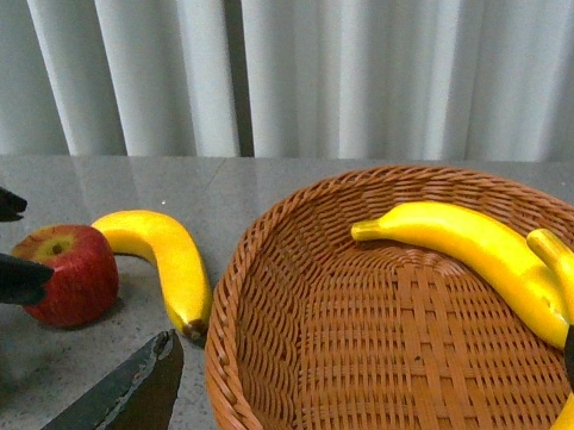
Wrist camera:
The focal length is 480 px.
Verify: the wicker basket seen at [297, 298] has smaller depth from the camera than the surface at [393, 45]. Reply YES or NO.
YES.
So how far away from us is the surface at [185, 392] in this picture? In centimeters, please. Round it.
28
What distance is the apple seen at [72, 275] from the camera at? In centimeters, please. Round it.
32
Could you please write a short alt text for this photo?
A wicker basket with yellow bananas in it sits on a gray surface, with a red apple and another banana beside it.
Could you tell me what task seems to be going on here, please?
It looks like fruit is being moved into or out of a wicker basket.
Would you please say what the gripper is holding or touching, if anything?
It doesn't clearly seem to be holding anything, though a dark part at the left edge overlaps the apple in view.
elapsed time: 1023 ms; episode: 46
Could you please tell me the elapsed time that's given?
1023 ms
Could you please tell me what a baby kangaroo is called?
A joey
